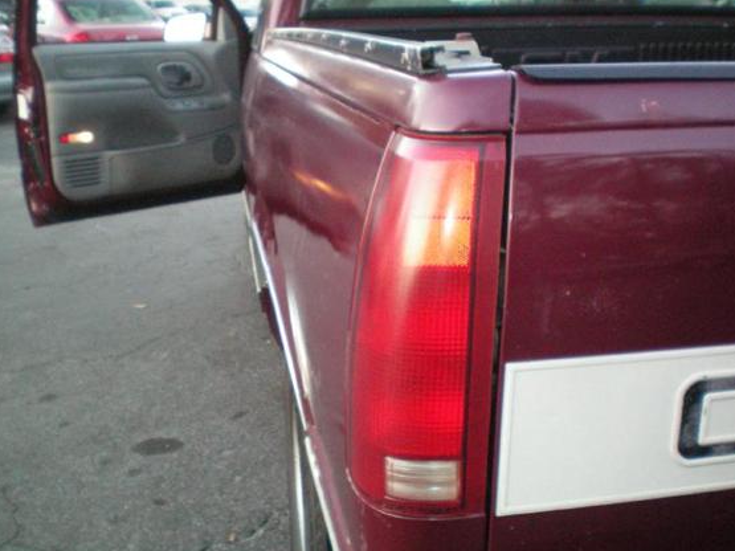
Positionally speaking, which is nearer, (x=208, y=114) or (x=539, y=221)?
(x=539, y=221)

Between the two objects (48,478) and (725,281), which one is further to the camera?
(48,478)

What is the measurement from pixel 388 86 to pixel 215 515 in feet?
6.31

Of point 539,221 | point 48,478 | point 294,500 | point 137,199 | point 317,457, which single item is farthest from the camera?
point 137,199

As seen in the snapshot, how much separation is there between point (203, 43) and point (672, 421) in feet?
10.1

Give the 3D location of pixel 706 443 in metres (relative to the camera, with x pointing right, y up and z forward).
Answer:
(0.51, -0.25, 1.33)

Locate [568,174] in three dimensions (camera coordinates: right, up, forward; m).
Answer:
(0.28, 0.14, 1.20)

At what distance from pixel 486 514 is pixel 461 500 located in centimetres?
5

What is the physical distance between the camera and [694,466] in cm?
134

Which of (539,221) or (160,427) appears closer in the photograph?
(539,221)

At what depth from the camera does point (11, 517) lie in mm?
2876

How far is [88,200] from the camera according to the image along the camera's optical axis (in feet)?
11.8

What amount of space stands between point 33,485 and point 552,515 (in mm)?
2310

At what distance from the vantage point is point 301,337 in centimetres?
185

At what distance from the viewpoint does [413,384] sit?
4.15 feet

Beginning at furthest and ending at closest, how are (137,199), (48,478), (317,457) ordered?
(137,199), (48,478), (317,457)

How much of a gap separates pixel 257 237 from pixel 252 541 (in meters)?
0.99

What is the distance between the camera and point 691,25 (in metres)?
3.51

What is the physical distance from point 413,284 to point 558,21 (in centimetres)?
250

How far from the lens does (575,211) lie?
3.98 feet

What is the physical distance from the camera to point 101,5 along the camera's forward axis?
12.2 meters

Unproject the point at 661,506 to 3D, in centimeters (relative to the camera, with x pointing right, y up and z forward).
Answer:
(46, -36, 136)

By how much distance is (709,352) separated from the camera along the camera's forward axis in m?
1.29
